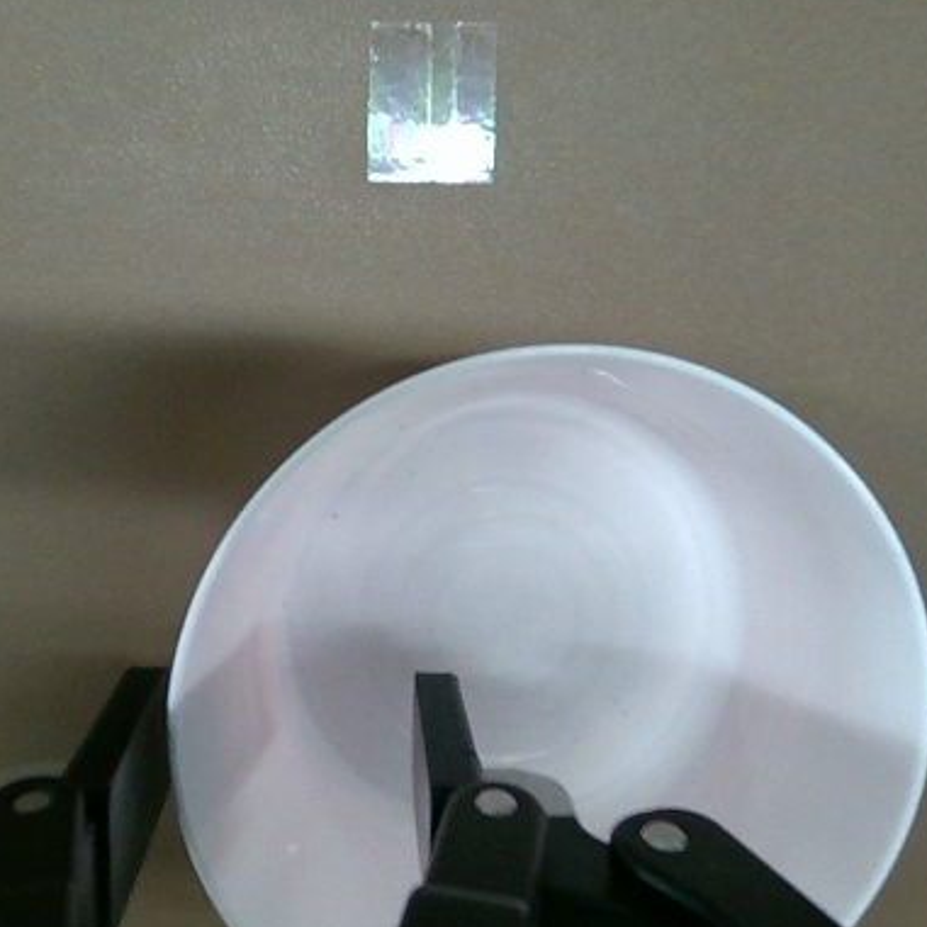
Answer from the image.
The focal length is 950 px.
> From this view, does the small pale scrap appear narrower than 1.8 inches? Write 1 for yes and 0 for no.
1
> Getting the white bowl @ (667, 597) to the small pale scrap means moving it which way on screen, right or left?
Left
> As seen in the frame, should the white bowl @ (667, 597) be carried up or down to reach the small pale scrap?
Up
